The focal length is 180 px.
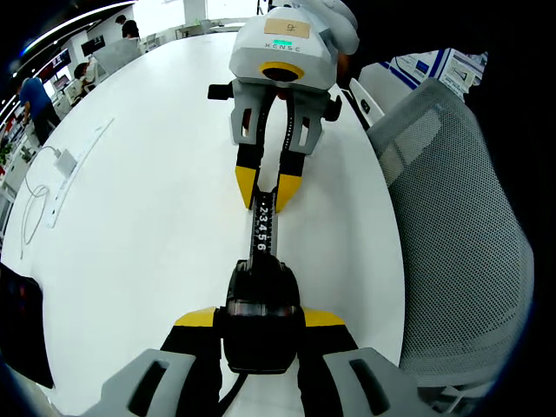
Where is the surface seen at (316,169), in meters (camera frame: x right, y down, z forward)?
(0.066, -0.069, 0.239)

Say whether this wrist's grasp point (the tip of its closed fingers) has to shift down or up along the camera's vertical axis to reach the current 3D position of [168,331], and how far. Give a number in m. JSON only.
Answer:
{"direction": "down", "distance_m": 0.054}

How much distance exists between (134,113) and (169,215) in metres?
0.326

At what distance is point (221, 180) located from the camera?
8.67 inches

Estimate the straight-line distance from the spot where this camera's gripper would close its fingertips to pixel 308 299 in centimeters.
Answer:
7.0

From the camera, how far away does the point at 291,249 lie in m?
0.191

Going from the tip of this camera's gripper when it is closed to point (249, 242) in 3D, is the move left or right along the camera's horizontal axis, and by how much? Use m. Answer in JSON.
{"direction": "left", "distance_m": 0.023}

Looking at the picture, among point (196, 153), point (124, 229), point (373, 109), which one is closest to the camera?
point (124, 229)

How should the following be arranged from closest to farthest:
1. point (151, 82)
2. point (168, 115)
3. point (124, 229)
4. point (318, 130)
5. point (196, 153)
point (318, 130) < point (124, 229) < point (196, 153) < point (168, 115) < point (151, 82)

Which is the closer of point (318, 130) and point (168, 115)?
point (318, 130)

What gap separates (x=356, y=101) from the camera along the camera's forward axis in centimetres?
54.8

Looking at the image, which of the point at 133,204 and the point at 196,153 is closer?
the point at 133,204

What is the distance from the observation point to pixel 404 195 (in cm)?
24.6

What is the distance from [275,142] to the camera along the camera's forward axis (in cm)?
25.5

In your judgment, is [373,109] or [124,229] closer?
[124,229]

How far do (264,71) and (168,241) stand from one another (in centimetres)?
18.5

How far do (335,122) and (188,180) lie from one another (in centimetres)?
27.4

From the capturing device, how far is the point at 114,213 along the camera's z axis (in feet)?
0.623

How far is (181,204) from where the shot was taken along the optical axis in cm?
20.3

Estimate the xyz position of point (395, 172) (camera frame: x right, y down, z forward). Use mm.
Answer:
(228, -86, 265)

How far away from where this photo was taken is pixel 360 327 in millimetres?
159

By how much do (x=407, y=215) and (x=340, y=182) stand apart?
132 millimetres

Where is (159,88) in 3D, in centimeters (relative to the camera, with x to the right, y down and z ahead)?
(-29.8, -36.4, 34.3)

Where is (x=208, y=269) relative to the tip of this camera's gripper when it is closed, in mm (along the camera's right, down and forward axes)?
(-64, -9, 60)

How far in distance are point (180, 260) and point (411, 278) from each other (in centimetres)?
30.5

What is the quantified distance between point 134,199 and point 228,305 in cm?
20.8

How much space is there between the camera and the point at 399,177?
10.09 inches
